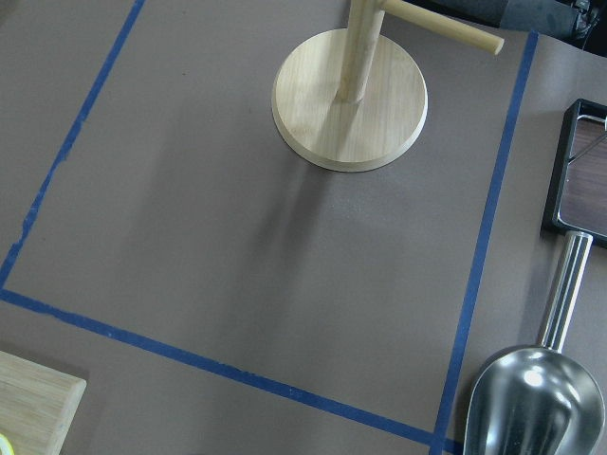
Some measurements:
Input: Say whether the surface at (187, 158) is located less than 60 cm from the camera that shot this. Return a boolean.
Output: true
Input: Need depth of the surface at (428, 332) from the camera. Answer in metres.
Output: 0.378 m
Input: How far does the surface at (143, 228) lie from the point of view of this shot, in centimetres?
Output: 40.1 cm
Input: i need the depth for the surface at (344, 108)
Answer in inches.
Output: 16.4 in
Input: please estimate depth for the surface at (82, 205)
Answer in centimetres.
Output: 40.6 cm
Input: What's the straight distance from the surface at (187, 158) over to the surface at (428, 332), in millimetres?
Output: 271 mm
